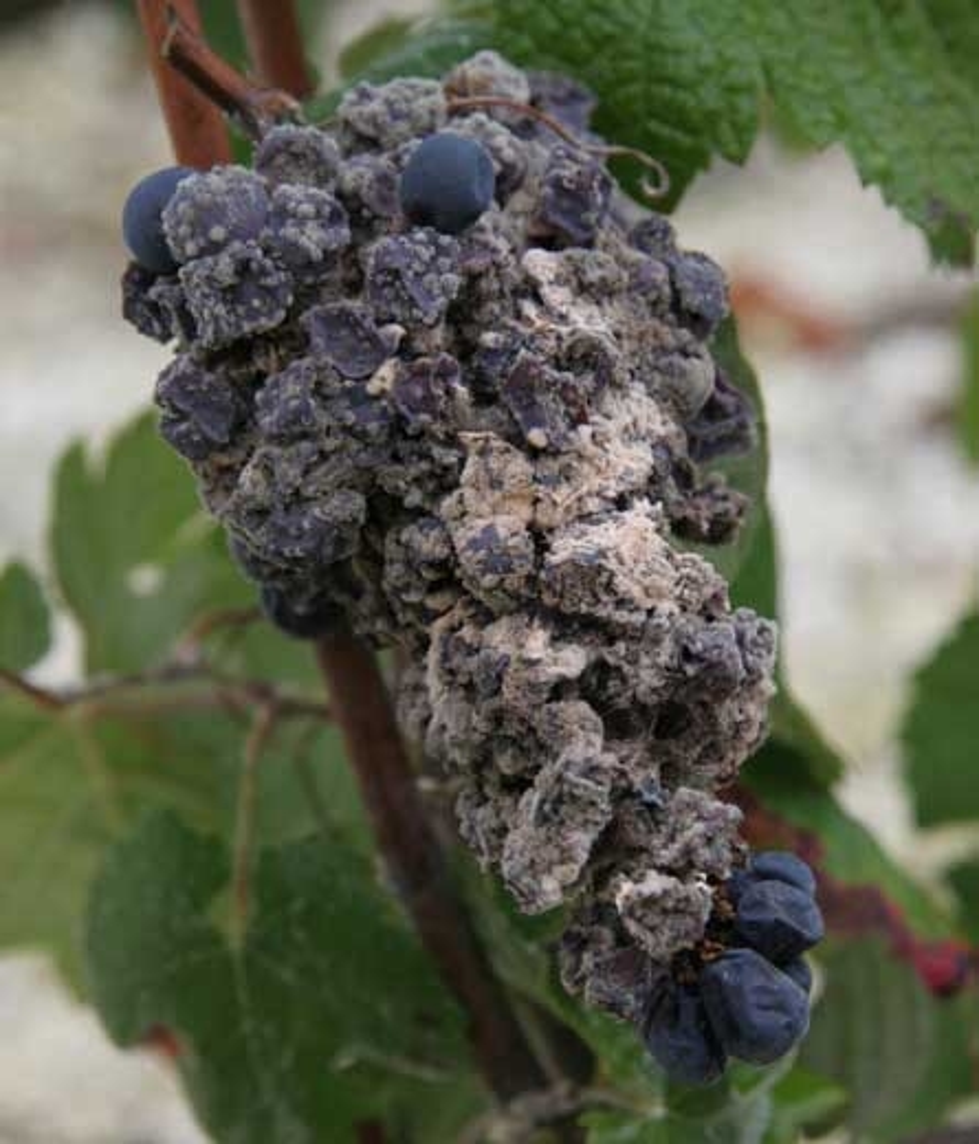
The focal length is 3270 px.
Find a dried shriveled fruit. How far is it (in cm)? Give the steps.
Position in the image: (496, 493)
Edge pixels: (337, 115), (733, 1048)
Apparent size = sqrt((733 - 337)^2 + (1048 - 115)^2) = 1014 px
Physical size: about 13.9 cm
Depth = focal length * physical size / apparent size = 3270 * 13.9 / 1014 = 44.8 cm
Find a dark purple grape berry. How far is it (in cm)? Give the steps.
Position in the image: (753, 1006)
Edge pixels: (716, 962), (788, 1050)
Apparent size = sqrt((788 - 716)^2 + (1050 - 962)^2) = 114 px
Physical size: about 1.5 cm
Depth = focal length * physical size / apparent size = 3270 * 1.5 / 114 = 43.0 cm
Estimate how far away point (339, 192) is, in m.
0.46
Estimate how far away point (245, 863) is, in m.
0.59
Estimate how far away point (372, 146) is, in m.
0.48
